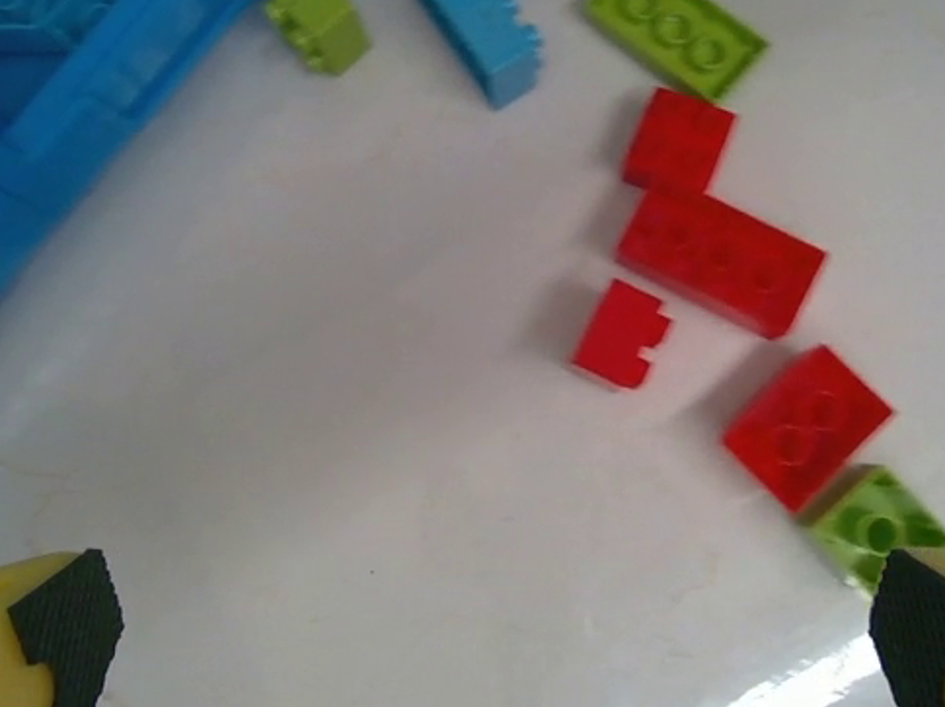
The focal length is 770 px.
<question>Is the green plate near (677, 24) more or less of a hazard to an arm working on the right side of the view than to one on the left?</question>
<answer>more</answer>
<question>Measured horizontally, which is nearer the left border of the photo: the green cube near (318, 14) or the blue brick near (474, 14)?</question>
<answer>the green cube</answer>
<question>To swap the places of the blue brick near (474, 14) and the green cube near (318, 14), which way in the image must the green cube near (318, 14) move, left or right?</question>
<answer>right</answer>
<question>Would the green plate near (677, 24) sit on the right once the photo is rotated through 180 degrees?</question>
<answer>no</answer>
